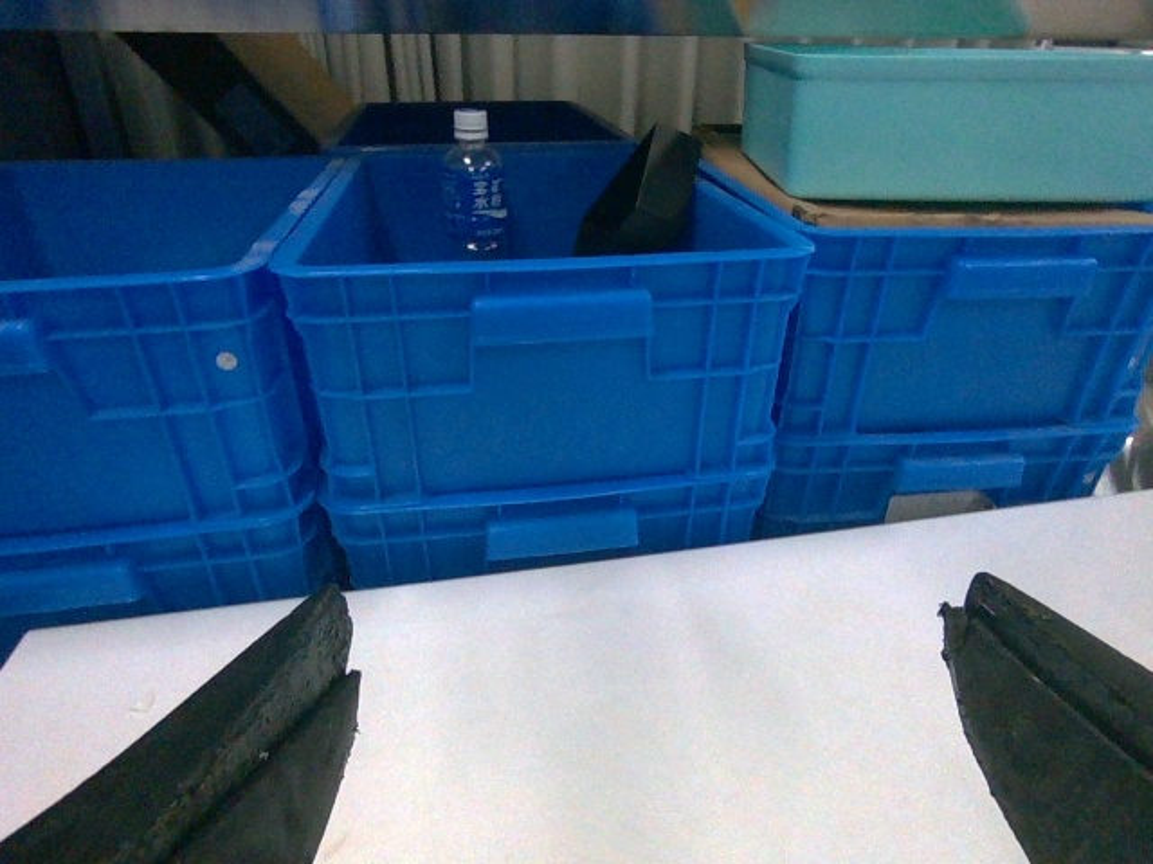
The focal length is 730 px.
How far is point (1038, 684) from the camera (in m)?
0.084
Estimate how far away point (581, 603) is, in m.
0.465
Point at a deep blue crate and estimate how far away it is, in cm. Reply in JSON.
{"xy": [926, 328], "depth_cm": 50.9}
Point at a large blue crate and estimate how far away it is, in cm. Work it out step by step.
Location: (458, 535)
Opposite edges: (339, 543), (751, 520)
Apparent size = √((751 − 339)² + (543 − 520)²) = 413 px
Real size ≈ 28.8 cm
Depth = focal length × real size / apparent size = 730 × 28.8 / 413 = 50.9 cm
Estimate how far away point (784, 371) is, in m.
0.533
